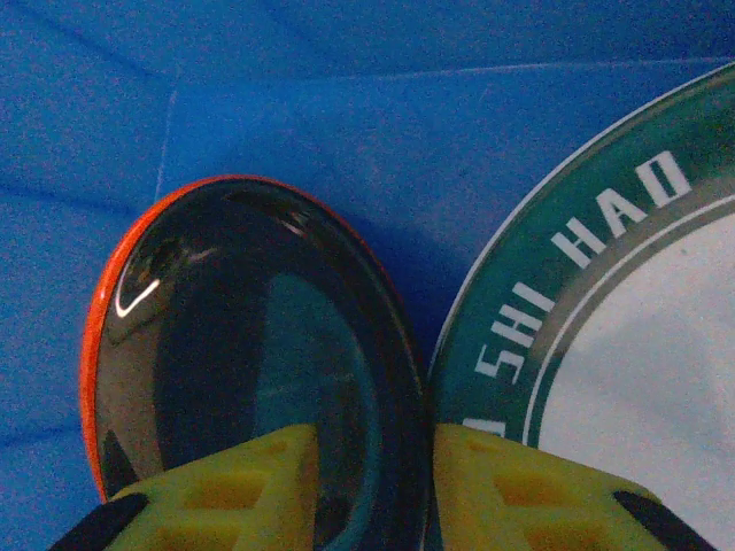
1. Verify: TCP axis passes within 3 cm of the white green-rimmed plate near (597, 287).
no
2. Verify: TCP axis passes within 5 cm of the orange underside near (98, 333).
no
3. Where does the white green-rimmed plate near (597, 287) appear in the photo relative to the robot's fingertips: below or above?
above
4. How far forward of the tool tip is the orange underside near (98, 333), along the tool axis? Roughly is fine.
about 7 cm
